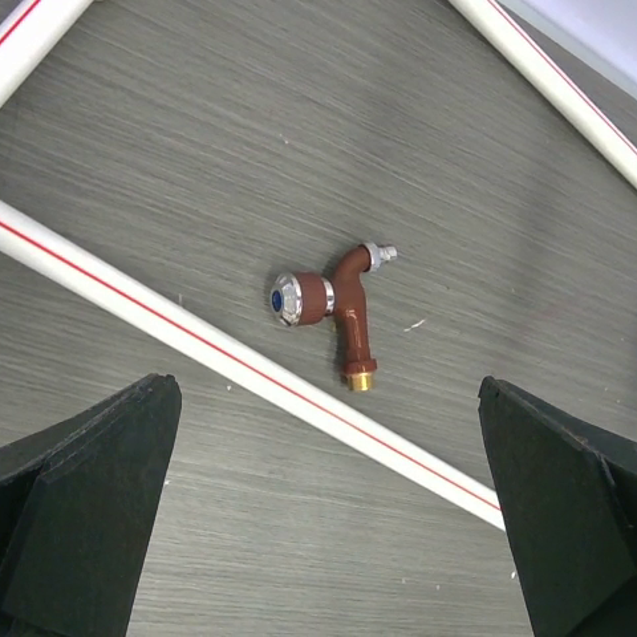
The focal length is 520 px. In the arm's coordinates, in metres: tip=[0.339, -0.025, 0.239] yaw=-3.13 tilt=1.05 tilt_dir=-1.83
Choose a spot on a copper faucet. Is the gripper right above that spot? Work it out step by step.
Copper faucet: pixel (304, 297)
Where the gripper would land: (191, 381)
Gap right in the image ≈ 0.068 m
Gap up in the image ≈ 0.056 m
Image right, in the arm's axes = (cos(yaw), sin(yaw)) = (cos(-3.13), sin(-3.13)) = (-1.000, -0.012)
Image up, in the arm's axes = (-sin(yaw), cos(yaw)) = (0.012, -1.000)
Move = gap right × image right + gap up × image up = 0.068 × (-1.000, -0.012) + 0.056 × (0.012, -1.000) = (-0.067, -0.057) m
Goal = tip + move = (0.339, -0.025) + (-0.067, -0.057) = (0.272, -0.082) m
Distance to move = √((-0.067)² + (-0.057)²) = 0.088 m
Lined up (within 0.02 m)? 0.088 ≥ 0.02, so no
